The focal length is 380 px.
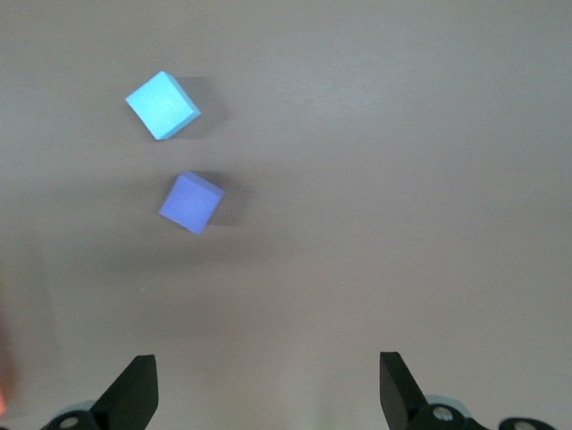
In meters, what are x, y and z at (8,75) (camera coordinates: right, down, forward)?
(-0.371, -0.186, 0.510)

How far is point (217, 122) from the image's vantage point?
534 mm

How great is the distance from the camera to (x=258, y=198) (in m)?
0.561

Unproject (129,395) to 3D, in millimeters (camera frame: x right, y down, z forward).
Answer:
(-51, 59, 123)

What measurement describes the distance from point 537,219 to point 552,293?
0.137 meters

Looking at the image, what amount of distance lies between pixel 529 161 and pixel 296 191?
0.358 metres

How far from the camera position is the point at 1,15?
1.620ft

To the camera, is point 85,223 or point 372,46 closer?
point 372,46

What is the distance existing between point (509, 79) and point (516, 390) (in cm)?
53.3

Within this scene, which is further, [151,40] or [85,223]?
[85,223]

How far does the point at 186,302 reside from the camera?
23.37 inches

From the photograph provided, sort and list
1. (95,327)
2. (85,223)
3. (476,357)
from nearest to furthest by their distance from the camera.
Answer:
(85,223)
(95,327)
(476,357)

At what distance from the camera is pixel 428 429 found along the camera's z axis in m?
0.096

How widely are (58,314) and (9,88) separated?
1.099 ft

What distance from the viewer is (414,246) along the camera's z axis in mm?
588

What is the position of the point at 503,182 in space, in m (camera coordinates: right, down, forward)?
(0.334, -0.050, 0.570)

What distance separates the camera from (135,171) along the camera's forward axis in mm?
544

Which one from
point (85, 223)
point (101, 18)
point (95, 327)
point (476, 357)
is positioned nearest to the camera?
point (101, 18)

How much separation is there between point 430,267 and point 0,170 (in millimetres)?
654

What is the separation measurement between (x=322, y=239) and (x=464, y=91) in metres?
0.298

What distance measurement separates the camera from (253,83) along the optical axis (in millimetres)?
524

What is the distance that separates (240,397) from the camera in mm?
637

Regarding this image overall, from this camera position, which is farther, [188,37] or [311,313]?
[311,313]
